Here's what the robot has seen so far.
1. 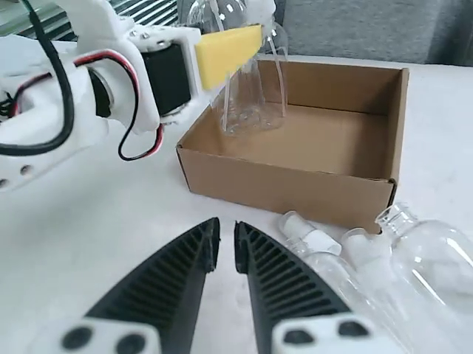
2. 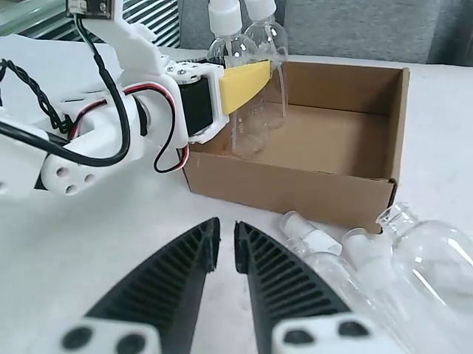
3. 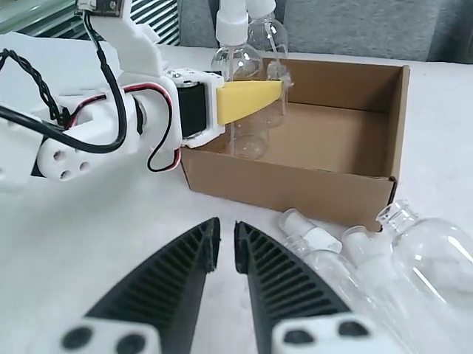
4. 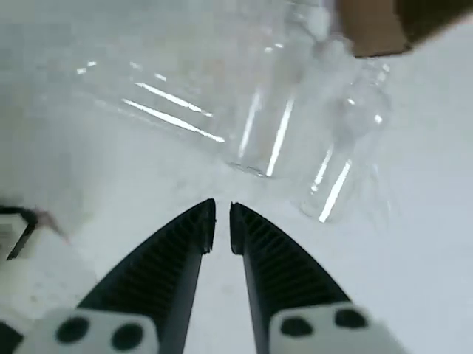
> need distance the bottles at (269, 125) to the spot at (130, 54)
Just about 0.106 meters.
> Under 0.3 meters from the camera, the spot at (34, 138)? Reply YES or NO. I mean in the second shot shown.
YES.
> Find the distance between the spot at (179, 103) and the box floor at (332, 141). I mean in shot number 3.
About 0.162 meters, straight-line.
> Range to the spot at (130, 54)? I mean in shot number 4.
About 0.206 meters from the camera.
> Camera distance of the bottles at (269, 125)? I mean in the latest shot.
0.249 meters or so.
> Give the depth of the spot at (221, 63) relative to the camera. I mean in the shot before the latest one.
Close to 0.237 meters.
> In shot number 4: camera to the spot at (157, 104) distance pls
Approximately 0.218 meters.
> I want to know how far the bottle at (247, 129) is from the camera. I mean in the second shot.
Approximately 0.307 meters.
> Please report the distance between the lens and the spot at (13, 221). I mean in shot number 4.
Approximately 0.196 meters.
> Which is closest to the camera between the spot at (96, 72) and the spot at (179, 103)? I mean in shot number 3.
the spot at (179, 103)
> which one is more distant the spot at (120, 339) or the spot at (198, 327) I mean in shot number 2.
Looks like the spot at (198, 327).
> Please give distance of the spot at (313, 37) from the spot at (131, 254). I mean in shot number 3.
About 0.342 meters, straight-line.
